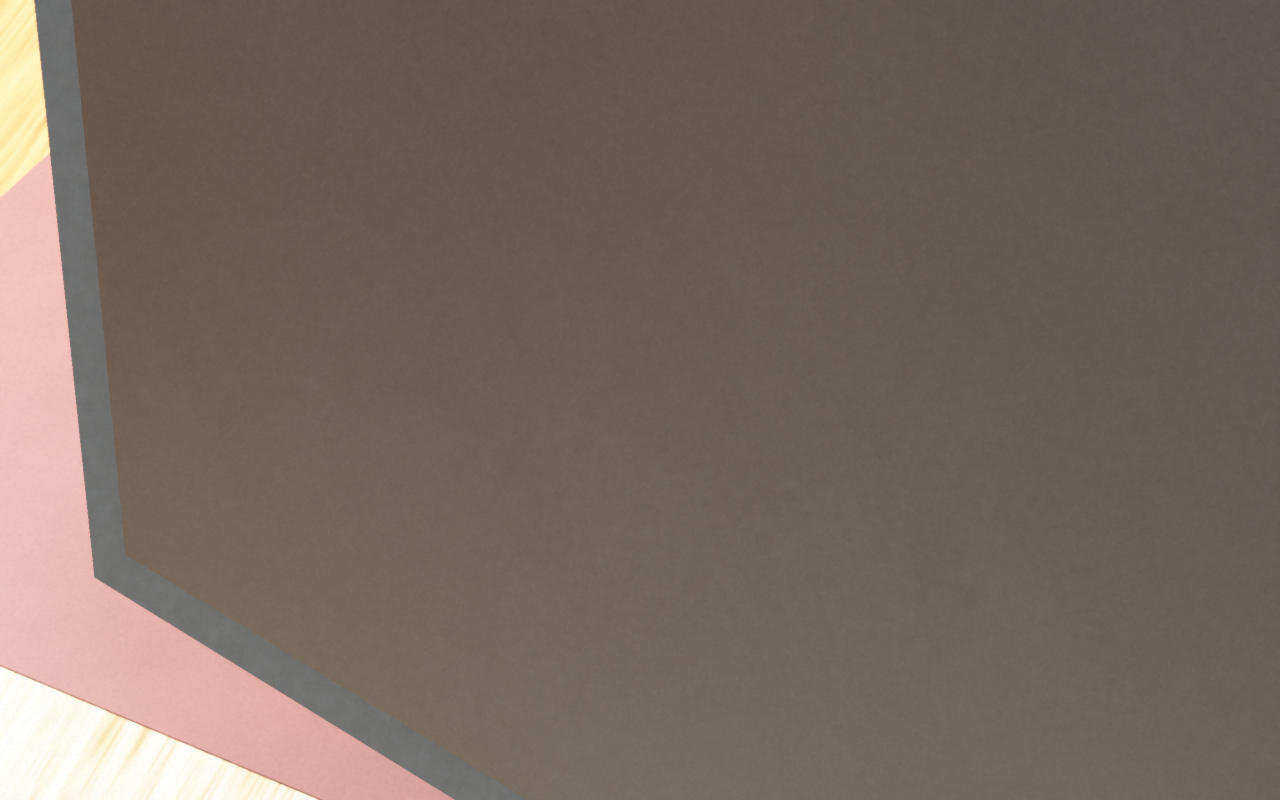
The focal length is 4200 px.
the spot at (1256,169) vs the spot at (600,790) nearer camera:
The spot at (1256,169)
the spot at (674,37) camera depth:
54.4 cm
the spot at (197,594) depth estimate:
69.5 cm
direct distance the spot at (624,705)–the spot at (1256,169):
17.5 cm
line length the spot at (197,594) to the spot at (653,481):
12.6 cm
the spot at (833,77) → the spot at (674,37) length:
2.6 cm
